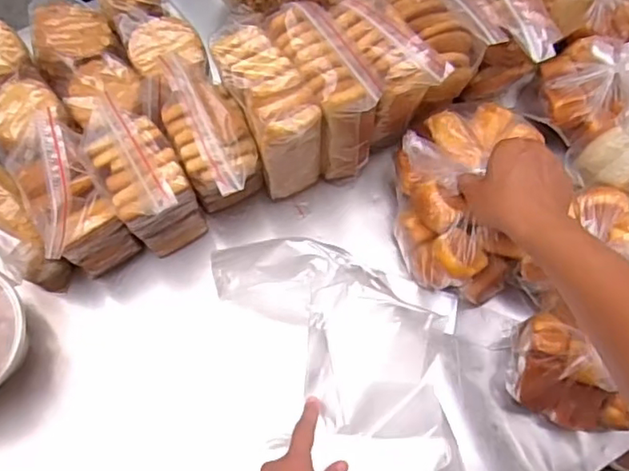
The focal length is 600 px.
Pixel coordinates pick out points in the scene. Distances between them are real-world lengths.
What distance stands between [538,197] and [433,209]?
12.4cm

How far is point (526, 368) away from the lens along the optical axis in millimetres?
609

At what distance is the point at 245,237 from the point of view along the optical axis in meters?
0.81

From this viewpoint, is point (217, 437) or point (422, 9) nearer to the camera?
point (422, 9)

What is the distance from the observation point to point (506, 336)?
2.164 ft

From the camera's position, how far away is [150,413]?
29.68 inches

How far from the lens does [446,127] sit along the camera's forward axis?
664mm

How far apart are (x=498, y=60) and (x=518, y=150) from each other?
0.533 ft

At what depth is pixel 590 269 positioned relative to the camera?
0.46 meters

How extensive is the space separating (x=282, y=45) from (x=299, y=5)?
0.04 meters

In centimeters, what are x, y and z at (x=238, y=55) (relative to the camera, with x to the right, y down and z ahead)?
(-7.4, -17.5, 57.8)

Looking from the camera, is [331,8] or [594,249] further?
[331,8]

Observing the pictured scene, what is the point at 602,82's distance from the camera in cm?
67.7

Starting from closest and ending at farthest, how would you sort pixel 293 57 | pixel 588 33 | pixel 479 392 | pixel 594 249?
pixel 594 249
pixel 293 57
pixel 479 392
pixel 588 33

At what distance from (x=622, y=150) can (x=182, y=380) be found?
0.59 meters

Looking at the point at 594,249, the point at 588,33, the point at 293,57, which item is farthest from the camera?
the point at 588,33

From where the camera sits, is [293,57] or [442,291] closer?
[293,57]

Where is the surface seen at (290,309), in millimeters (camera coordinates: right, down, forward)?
(-27, 80, 651)

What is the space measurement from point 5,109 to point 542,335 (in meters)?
0.59

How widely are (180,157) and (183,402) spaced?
343 millimetres

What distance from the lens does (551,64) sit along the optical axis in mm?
717

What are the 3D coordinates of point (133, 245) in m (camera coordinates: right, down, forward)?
(-0.198, 0.010, 0.650)

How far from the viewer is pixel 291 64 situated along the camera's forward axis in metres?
0.57
